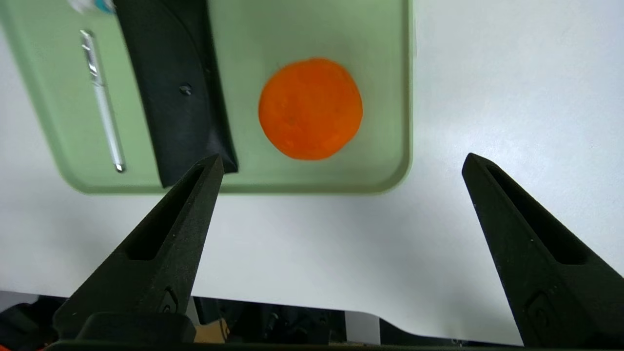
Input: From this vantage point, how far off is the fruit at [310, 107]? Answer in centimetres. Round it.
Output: The depth of the fruit at [310, 107] is 20 centimetres.
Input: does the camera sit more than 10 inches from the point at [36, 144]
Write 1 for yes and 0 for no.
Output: 1
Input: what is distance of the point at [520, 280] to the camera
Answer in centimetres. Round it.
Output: The z-distance from the camera to the point at [520, 280] is 8 centimetres.
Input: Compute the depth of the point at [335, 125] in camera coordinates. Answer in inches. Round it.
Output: Relative to the camera, the point at [335, 125] sits at a depth of 8 inches.
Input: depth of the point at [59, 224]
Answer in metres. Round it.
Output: The camera is separated from the point at [59, 224] by 0.40 metres.
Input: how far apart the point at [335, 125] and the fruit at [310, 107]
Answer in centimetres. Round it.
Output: The Euclidean distance from the point at [335, 125] to the fruit at [310, 107] measures 2 centimetres.
